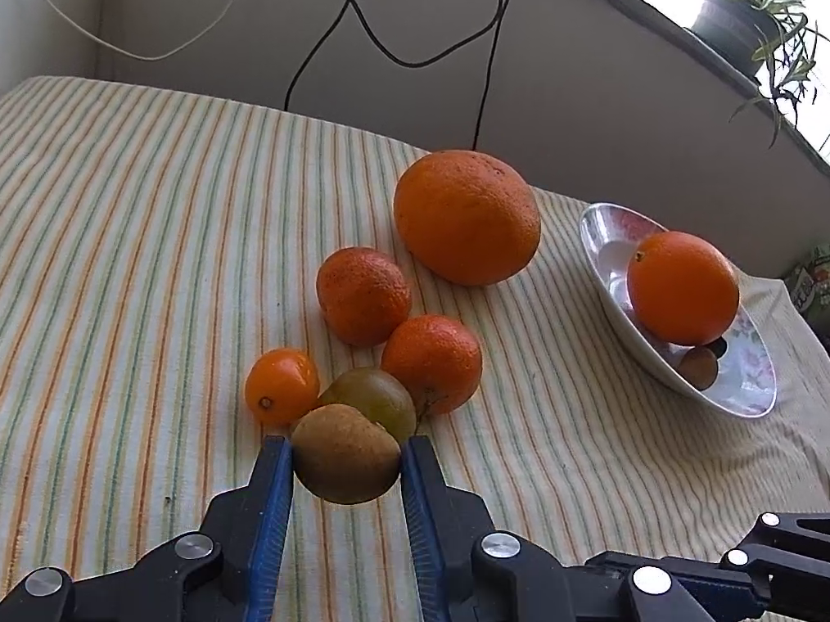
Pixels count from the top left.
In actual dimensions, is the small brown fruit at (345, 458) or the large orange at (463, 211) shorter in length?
the small brown fruit
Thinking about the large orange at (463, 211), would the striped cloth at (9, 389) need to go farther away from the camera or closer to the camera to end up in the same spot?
farther
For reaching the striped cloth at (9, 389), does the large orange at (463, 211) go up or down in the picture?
down
